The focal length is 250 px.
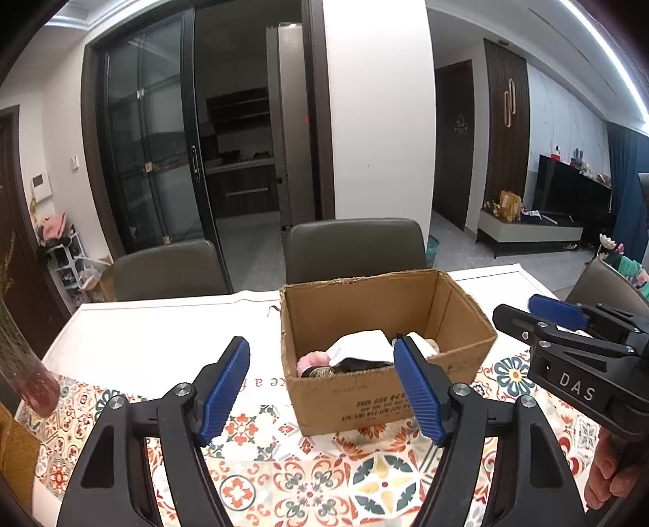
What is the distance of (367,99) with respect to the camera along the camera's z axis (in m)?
1.007

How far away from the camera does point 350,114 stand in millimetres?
1048

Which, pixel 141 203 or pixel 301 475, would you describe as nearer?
pixel 301 475

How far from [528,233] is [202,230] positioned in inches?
113.61

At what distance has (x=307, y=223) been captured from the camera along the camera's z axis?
0.632 m

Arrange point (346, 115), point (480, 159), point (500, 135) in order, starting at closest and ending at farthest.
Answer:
point (346, 115) < point (500, 135) < point (480, 159)

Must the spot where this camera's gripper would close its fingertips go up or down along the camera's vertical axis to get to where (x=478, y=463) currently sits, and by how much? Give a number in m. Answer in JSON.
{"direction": "down", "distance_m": 0.019}

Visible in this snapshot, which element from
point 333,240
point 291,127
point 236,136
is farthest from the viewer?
point 236,136

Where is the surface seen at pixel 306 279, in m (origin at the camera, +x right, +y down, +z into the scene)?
(-0.038, 0.010, 0.633)

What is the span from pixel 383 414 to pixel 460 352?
0.405 ft

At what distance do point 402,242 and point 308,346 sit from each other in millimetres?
394

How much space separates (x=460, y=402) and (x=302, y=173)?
1455 mm

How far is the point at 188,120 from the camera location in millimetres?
1025

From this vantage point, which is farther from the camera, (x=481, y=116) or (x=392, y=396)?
(x=481, y=116)

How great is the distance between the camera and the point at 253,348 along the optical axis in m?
0.424

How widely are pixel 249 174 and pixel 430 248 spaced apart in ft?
7.761

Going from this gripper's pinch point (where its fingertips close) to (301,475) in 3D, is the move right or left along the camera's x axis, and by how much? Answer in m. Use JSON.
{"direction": "left", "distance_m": 0.024}

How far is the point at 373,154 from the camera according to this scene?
45.97 inches

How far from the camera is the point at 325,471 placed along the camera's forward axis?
0.237 metres

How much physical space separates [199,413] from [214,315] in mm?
478

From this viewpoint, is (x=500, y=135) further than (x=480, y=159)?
No

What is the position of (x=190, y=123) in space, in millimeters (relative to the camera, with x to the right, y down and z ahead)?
(-714, -833, 1035)

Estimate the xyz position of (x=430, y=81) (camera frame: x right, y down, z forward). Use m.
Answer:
(0.582, -1.042, 0.937)

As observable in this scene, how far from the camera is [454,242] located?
234.6 centimetres

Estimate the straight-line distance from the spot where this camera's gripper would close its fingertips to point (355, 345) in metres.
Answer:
0.147

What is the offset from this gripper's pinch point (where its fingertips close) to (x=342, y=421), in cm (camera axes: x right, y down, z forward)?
(2.5, 13.8, 12.8)

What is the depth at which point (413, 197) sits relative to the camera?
1.305 m
